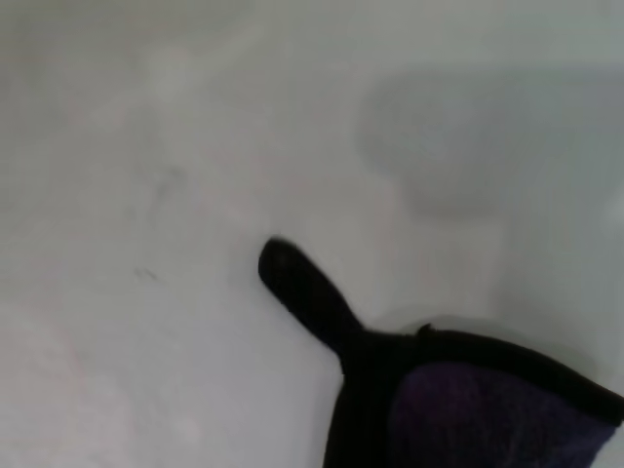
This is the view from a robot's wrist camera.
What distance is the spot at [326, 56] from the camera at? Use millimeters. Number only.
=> 196
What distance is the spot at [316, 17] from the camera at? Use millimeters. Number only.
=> 195
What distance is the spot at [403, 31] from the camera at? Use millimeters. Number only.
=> 200
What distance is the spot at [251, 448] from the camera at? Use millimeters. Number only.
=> 196
